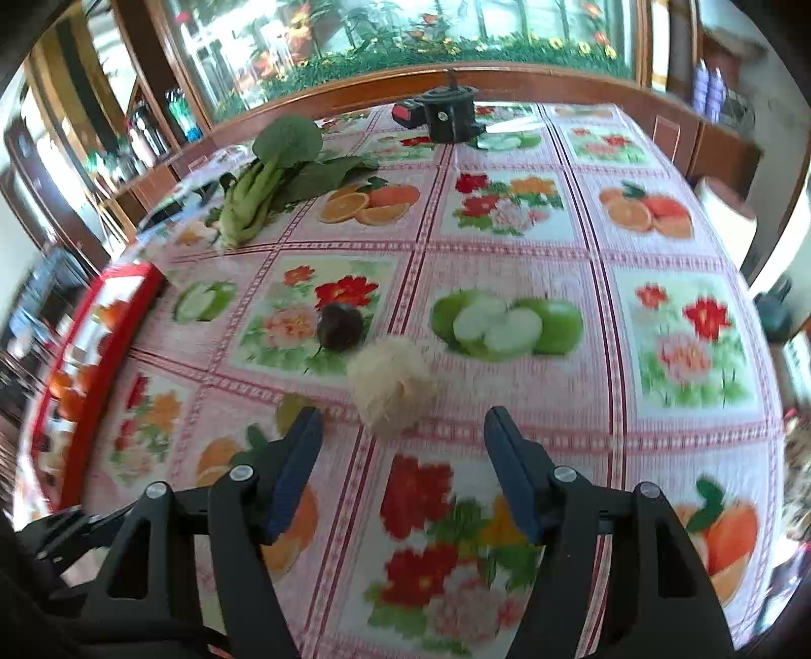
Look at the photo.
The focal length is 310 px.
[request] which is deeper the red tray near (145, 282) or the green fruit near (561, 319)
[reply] the red tray
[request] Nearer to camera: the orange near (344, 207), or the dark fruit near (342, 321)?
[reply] the dark fruit
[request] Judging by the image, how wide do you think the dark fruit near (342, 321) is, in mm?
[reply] 25 mm
